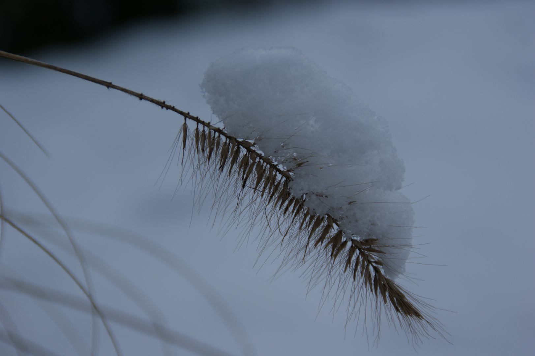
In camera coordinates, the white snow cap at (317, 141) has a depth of 9.1 cm.
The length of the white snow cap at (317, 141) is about 6.9 cm.
